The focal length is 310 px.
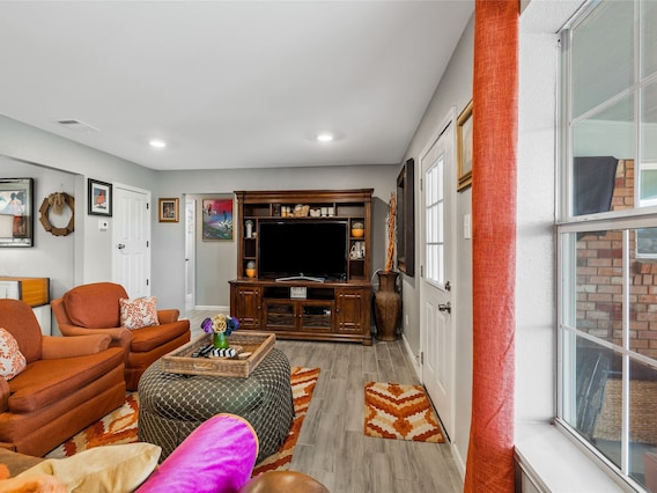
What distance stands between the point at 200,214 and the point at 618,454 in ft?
20.5

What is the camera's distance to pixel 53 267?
147 inches

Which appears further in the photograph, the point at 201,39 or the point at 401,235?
the point at 401,235

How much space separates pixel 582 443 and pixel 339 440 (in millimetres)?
1394

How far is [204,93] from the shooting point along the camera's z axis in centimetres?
241

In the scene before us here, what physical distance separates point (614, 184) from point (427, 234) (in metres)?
1.76

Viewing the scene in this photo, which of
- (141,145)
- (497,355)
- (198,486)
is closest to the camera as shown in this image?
(198,486)

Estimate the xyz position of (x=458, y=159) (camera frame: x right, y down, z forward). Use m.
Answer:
(0.76, -0.51, 1.83)

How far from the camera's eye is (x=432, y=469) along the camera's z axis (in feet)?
5.88

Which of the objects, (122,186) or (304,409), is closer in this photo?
(304,409)

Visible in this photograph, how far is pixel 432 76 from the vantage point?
2197 millimetres

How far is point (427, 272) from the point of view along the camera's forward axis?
106 inches

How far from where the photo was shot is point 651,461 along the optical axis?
852 millimetres

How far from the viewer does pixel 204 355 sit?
198cm

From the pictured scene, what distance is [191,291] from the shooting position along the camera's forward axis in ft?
19.8

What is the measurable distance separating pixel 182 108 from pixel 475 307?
2.80 meters

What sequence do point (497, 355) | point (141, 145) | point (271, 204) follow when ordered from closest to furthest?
point (497, 355) < point (141, 145) < point (271, 204)

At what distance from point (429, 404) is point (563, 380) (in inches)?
59.6

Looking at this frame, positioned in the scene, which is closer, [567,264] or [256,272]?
[567,264]

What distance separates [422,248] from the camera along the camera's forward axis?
113 inches

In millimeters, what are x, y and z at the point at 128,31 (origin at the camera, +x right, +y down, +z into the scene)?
(-1123, -1205, 1698)

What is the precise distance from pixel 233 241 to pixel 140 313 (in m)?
2.99

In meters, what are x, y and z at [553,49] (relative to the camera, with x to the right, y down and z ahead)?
(0.84, -0.74, 1.18)
